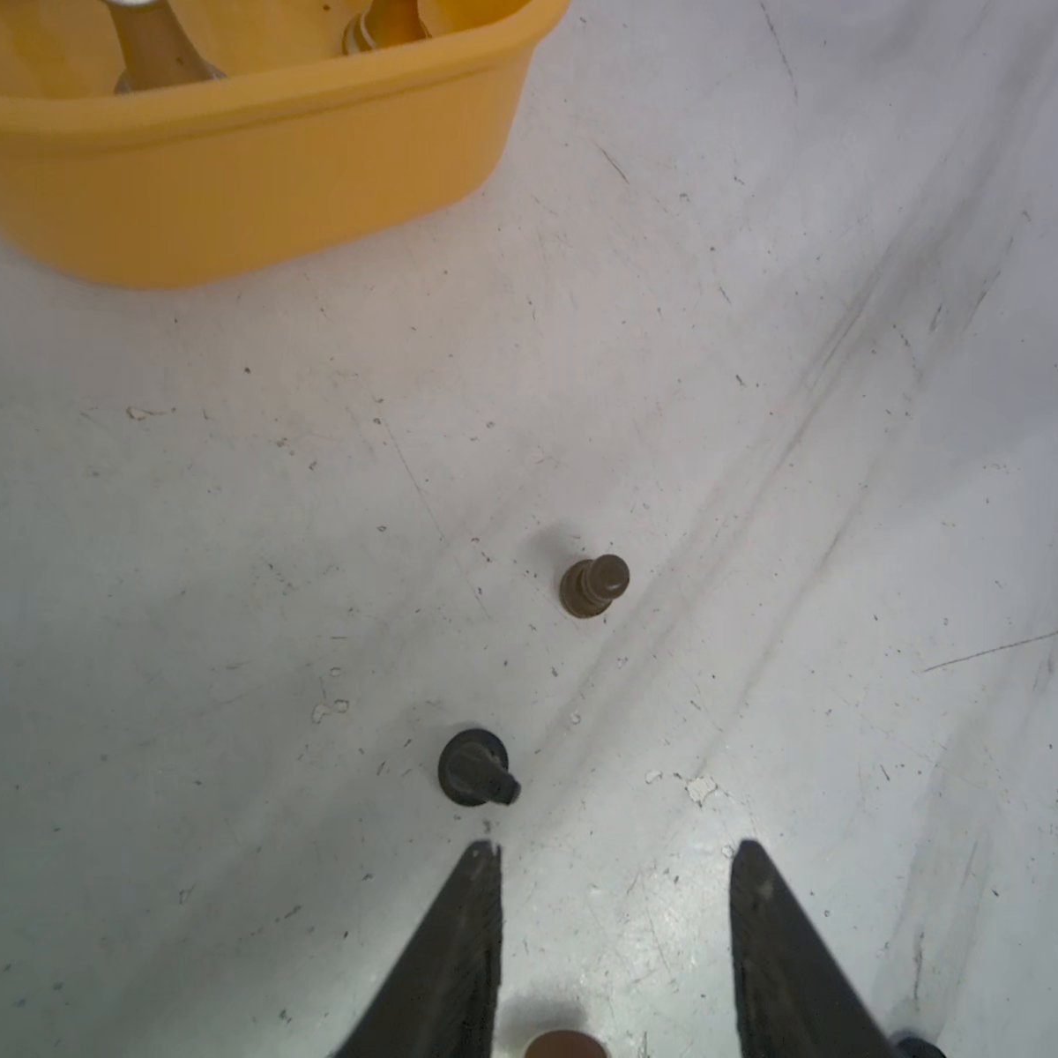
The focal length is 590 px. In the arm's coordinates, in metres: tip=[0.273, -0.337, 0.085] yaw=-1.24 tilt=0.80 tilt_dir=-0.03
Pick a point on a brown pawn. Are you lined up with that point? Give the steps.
Brown pawn: pixel (593, 582)
Where the gripper would land if it went straight down: (514, 803)
Offset right in the picture ≈ 0.013 m
Offset up in the picture ≈ 0.051 m
Picture right, in the arm's axes = (cos(yaw), sin(yaw)) = (cos(-1.24), sin(-1.24)) = (0.325, -0.946)
Picture up, in the arm's axes = (-sin(yaw), cos(yaw)) = (0.946, 0.325)
Move = offset right × picture right + offset up × picture up = 0.013 × (0.325, -0.946) + 0.051 × (0.946, 0.325) = (0.052, 0.004) m
New position = tip + move = (0.273, -0.337) + (0.052, 0.004) = (0.325, -0.333) m
Distance to move = √(0.052² + 0.004²) = 0.052 m
Lined up (within 0.02 m)? 0.052 ≥ 0.02, so no
